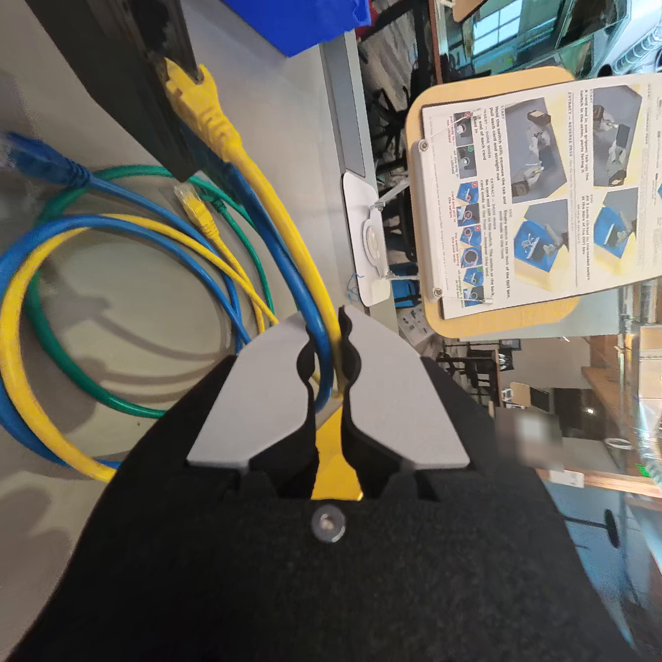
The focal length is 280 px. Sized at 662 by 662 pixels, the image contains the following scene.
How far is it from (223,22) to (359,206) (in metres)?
0.29

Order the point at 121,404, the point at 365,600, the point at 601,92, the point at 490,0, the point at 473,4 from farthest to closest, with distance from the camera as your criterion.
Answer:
the point at 490,0 → the point at 473,4 → the point at 601,92 → the point at 121,404 → the point at 365,600

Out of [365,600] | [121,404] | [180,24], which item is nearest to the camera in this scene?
[365,600]

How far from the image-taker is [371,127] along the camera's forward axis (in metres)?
2.54

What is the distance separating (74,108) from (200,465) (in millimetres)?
218

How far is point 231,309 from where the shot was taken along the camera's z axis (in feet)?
0.76

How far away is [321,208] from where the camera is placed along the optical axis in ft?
1.28

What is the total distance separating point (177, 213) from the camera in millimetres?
208

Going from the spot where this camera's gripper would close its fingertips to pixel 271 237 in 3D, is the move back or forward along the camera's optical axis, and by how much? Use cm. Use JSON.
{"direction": "back", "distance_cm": 4.0}

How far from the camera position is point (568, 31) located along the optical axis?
14.520 ft

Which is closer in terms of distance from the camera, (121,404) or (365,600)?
(365,600)

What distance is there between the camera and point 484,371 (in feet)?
14.15

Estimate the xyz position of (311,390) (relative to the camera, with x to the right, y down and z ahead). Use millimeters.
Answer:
(-6, 17, 81)

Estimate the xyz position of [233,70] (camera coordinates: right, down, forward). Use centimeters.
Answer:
(-9.2, -24.8, 26.4)

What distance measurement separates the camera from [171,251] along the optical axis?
20.2 centimetres

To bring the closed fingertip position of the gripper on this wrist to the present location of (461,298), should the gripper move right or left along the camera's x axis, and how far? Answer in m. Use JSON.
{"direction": "right", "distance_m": 0.193}

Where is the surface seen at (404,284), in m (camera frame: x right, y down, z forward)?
(0.614, -0.382, 2.305)

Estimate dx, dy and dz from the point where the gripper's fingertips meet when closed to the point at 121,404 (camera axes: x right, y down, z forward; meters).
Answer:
(-0.122, 0.053, 0.019)

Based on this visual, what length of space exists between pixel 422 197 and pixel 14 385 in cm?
42.0

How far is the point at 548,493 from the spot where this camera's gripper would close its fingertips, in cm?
10.7

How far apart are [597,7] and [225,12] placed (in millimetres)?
6826

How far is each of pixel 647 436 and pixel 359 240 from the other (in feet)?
21.05

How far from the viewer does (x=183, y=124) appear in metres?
0.10

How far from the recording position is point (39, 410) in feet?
0.39

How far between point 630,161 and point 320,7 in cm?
46.1

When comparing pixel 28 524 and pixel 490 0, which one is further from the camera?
pixel 490 0

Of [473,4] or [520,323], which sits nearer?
[520,323]
